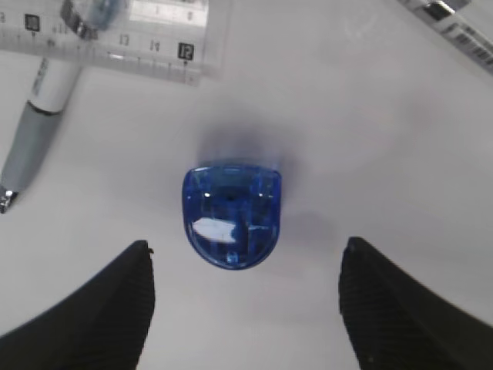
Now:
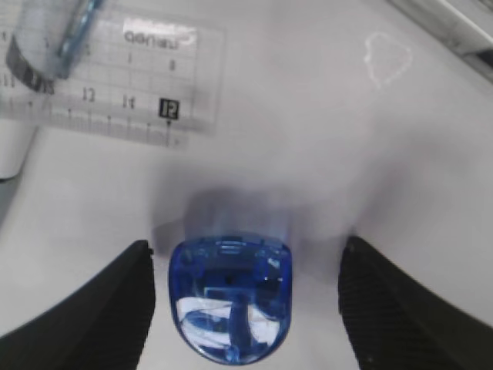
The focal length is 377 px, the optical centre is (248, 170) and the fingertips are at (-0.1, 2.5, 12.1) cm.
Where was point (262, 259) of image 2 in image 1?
[257, 179]
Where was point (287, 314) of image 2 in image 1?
[277, 226]
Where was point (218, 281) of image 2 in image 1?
[222, 199]
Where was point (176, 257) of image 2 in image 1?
[188, 179]
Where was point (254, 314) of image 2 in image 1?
[250, 225]
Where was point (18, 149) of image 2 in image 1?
[64, 87]
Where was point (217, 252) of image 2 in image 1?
[221, 173]
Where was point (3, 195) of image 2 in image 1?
[48, 128]
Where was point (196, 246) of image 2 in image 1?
[204, 170]
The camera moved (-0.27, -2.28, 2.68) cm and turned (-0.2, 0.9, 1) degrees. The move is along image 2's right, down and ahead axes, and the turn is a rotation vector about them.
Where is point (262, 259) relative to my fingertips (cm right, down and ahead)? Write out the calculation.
Same point in image 1: (257, 179)
Lens distortion: small
Without the rotation = (257, 179) rotated by (0.2, -0.9, -1) degrees = (251, 178)
Shift in y = 178 − 259 = -81 px
Pixels from centre = 178 − 170 = 8 px
Depth = (focal length × move down − pixels from centre × move ahead) ÷ shift = (377 × (-2.28) − 8 × 2.68) ÷ (-81) = (-859.56 − 21.44) ÷ (-81) = -881 ÷ (-81) = 10.9 cm
Right of the camera = (x − centre x) × depth ÷ focal length = (262 − 248) × 10.9 ÷ 377 = 0.4 cm
Down from the camera = (y − centre y) × depth ÷ focal length = (259 − 170) × 10.9 ÷ 377 = 2.6 cm
From the fingertips = (right, down, depth) − fingertips = (0.4, 2.6, 10.9) − (-0.1, 2.5, 12.1) = (0.5, 0.1, -1.2) cm
Is that point where the fingertips would close? yes
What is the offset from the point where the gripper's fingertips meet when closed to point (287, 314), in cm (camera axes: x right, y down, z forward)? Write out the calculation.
Same point in image 1: (277, 226)
Lens distortion: small
Without the rotation = (277, 226) rotated by (0.2, -0.9, -1) degrees = (272, 224)
Shift in y = 224 − 314 = -90 px
Pixels from centre = 224 − 170 = 54 px
Depth = (focal length × move down − pixels from centre × move ahead) ÷ shift = (377 × (-2.28) − 54 × 2.68) ÷ (-90) = (-859.56 − 144.72) ÷ (-90) = -1004.28 ÷ (-90) = 11.2 cm
Right of the camera = (x − centre x) × depth ÷ focal length = (287 − 248) × 11.2 ÷ 377 = 1.2 cm
Down from the camera = (y − centre y) × depth ÷ focal length = (314 − 170) × 11.2 ÷ 377 = 4.3 cm
From the fingertips = (right, down, depth) − fingertips = (1.2, 4.3, 11.2) − (-0.1, 2.5, 12.1) = (1.3, 1.8, -0.9) cm
Is that point where the fingertips would close? maybe
